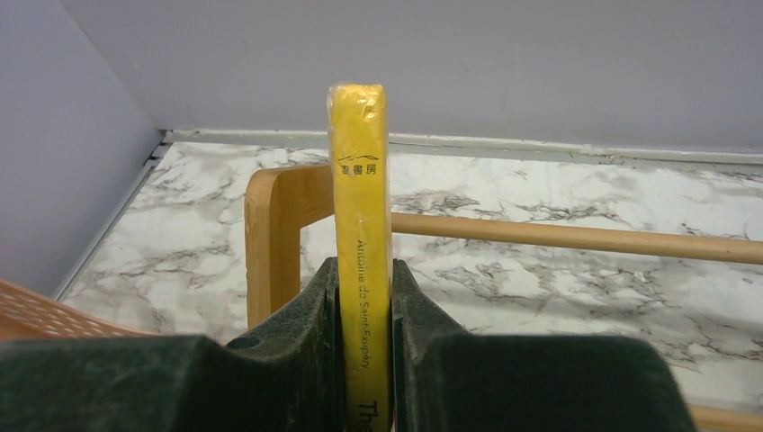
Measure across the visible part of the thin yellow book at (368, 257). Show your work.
Real span ≈ 1.3 cm
Endpoints: (339, 259), (391, 256)
Span in pixels = sqrt((391 - 339)^2 + (259 - 256)^2) = 52 px
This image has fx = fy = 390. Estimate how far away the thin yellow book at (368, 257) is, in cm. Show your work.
Distance = focal length * real span / span in pixels = 390 * 1.3 / 52 = 9.8 cm
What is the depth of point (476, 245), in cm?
41.0
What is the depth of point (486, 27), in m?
0.390
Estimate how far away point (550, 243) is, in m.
0.260
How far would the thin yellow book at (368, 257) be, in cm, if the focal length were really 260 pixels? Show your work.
Distance = focal length * real span / span in pixels = 260 * 1.3 / 52 = 6.5 cm
